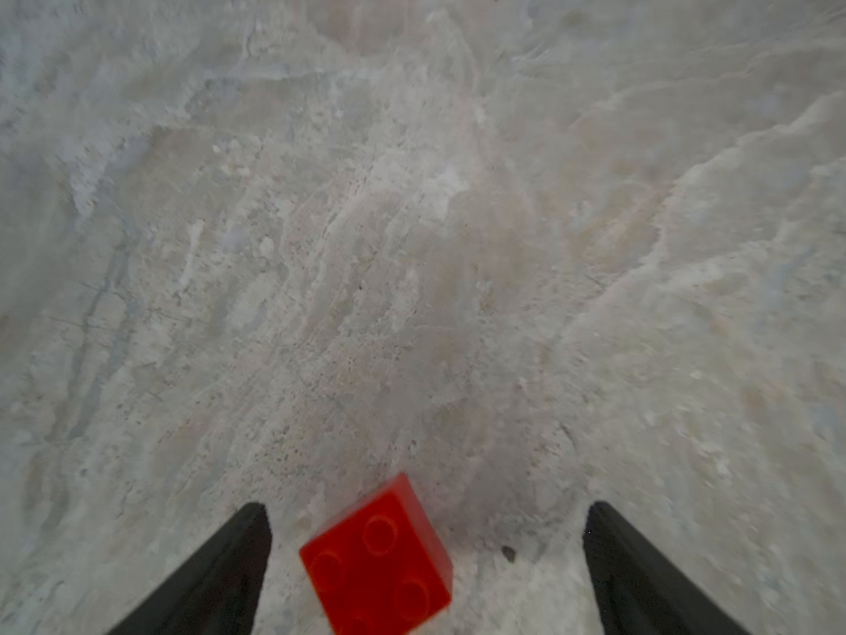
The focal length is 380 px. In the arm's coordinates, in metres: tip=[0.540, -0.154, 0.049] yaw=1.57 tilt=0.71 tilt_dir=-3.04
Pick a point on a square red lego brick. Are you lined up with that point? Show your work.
Square red lego brick: at (378, 562)
Going straight down, the gripper lands at: (435, 491)
Gap right in the picture ≈ -0.014 m
Gap up in the picture ≈ -0.012 m
Picture right, in the arm's axes = (cos(yaw), sin(yaw)) = (cos(1.57), sin(1.57)) = (0.001, 1.000)
Picture up, in the arm's axes = (-sin(yaw), cos(yaw)) = (-1.000, 0.001)
Move = gap right · picture right + gap up · picture up = -0.014 · (0.001, 1.000) + (-0.012) · (-1.000, 0.001) = (0.012, -0.014) m
New position = tip + move = (0.540, -0.154) + (0.012, -0.014) = (0.552, -0.168) m
Length of the move = √(0.012² + (-0.014)²) = 0.018 m
Lined up (within 0.02 m)? 0.018 < 0.02, so yes
